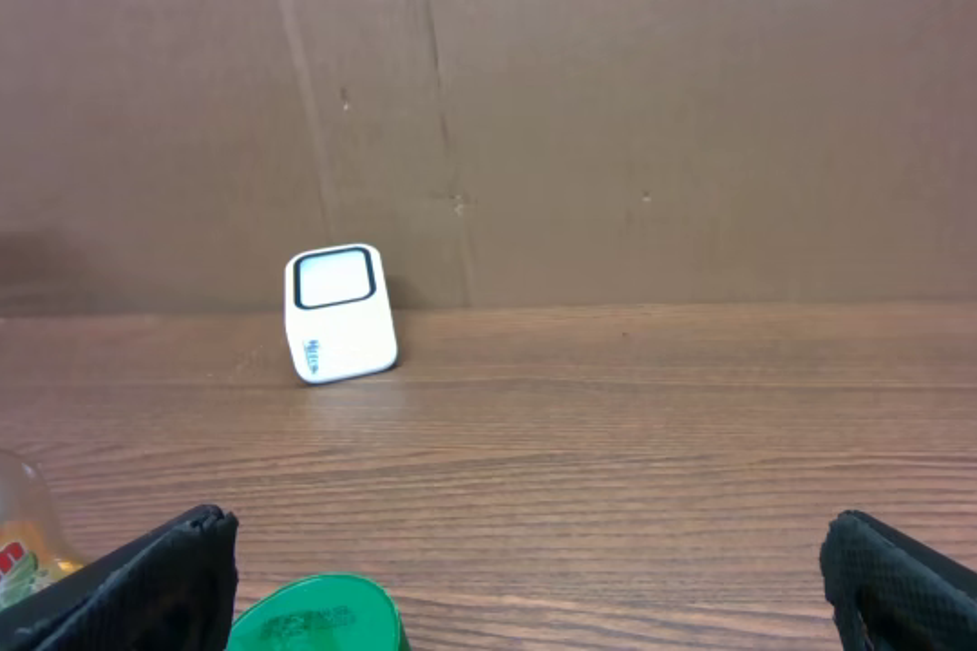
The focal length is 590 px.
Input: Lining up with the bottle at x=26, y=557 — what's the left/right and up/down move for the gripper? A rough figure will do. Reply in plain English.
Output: Move the gripper 8 inches to the left and 4 inches down.
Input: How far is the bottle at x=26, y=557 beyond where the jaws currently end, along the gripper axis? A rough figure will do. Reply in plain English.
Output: Approximately 4 inches.
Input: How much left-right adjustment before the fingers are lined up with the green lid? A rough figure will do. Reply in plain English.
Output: That's 3 inches to the left.
